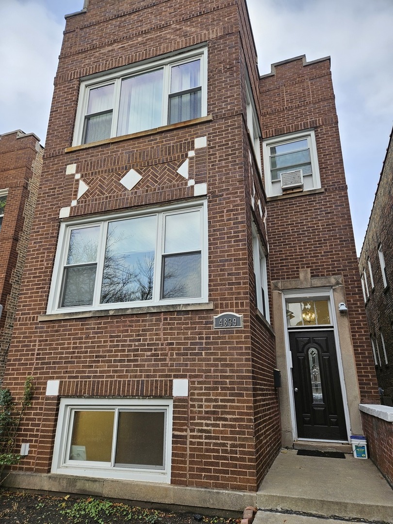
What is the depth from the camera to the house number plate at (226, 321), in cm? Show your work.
Edges: (213, 321), (242, 320)
True span across the view ≈ 39.5 cm
Span in pixels = √((242 - 213)² + (321 - 320)²) = 29 px
Focal length ≈ 350 px
Distance = focal length · true span / span in pixels = 350 · 39.5 / 29 = 476.7 cm
